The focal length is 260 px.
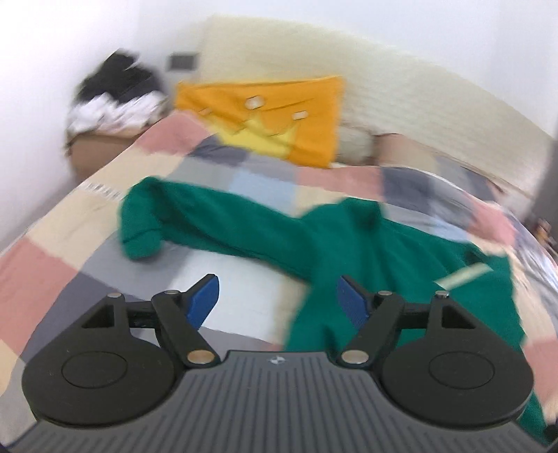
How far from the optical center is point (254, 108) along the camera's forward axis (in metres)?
0.853

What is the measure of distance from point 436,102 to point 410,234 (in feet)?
2.260

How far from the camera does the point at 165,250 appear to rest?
42.4 cm

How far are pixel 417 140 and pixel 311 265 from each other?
0.839 m

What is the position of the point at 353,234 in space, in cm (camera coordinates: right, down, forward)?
(14.6, 2.9, 49.9)

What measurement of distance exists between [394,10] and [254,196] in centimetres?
97.8

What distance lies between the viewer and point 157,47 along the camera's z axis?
38.88 inches

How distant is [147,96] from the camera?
0.908m

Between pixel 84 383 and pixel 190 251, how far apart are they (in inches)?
16.23

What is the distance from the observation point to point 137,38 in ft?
3.160

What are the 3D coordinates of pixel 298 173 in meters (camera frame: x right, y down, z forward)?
(0.057, -0.135, 0.748)

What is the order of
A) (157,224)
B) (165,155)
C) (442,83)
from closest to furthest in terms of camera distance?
(157,224) < (165,155) < (442,83)

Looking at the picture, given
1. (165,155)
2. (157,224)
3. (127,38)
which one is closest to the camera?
(157,224)

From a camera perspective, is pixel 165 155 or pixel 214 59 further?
pixel 214 59

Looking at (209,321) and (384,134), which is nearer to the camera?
(209,321)

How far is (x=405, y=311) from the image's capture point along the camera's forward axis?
0.089 m

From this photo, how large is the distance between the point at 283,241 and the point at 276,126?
1.764 ft

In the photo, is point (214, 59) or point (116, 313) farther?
point (214, 59)

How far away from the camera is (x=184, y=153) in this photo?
71.7cm

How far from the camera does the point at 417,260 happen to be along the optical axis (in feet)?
1.504

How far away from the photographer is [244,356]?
0.060 meters

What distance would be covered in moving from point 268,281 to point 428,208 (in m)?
0.559

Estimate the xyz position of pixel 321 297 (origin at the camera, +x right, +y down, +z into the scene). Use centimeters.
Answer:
(6.0, 10.9, 35.8)
